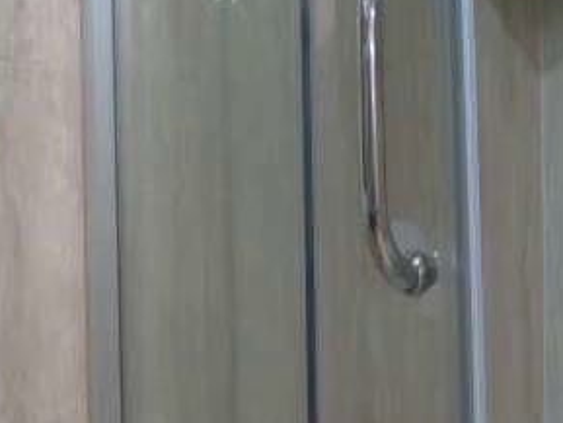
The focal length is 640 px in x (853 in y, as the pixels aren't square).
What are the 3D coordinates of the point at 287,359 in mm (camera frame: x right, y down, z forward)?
(4, 77, 436)

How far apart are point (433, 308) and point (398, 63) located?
4.23 inches

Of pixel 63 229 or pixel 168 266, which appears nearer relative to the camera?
pixel 168 266

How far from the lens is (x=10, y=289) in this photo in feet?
2.23

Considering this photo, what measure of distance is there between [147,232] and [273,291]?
0.27 metres

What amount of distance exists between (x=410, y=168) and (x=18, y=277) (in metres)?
0.49

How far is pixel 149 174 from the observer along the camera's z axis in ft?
2.23

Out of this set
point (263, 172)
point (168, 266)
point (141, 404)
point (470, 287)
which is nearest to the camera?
point (470, 287)

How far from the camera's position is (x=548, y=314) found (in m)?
1.22

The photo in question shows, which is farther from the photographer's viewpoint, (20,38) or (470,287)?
(20,38)

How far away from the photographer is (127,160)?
71.1 centimetres

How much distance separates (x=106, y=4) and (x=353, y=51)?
424 mm

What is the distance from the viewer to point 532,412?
1.21 metres

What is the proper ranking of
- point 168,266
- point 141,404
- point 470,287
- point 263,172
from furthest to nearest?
point 141,404, point 168,266, point 263,172, point 470,287

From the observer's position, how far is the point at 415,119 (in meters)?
0.37

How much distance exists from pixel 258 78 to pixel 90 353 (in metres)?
0.39

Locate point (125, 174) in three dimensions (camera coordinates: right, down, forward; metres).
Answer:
(-0.177, -0.031, 0.713)

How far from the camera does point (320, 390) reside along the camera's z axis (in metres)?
0.41

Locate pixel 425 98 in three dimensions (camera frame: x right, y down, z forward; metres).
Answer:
(0.080, -0.047, 0.367)

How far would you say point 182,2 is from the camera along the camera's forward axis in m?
0.59

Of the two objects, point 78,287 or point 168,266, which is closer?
point 168,266

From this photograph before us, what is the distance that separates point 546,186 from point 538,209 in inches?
1.38

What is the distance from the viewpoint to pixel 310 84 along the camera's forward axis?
0.42 meters
